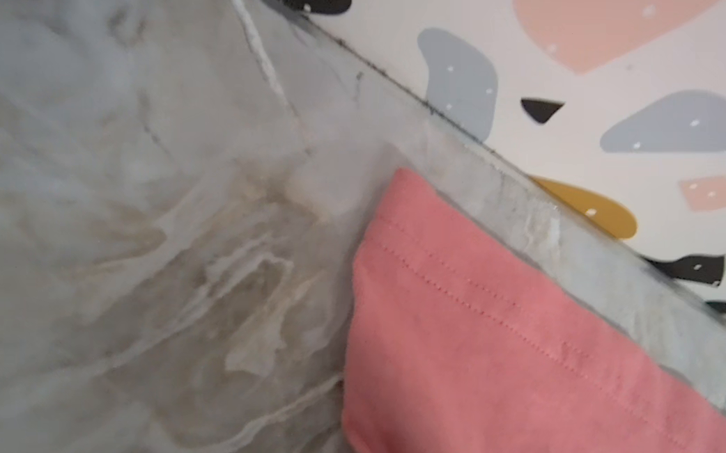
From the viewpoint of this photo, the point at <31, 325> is 8 centimeters away.
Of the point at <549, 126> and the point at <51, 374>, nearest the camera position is the point at <51, 374>.
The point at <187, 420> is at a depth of 9 centimeters.
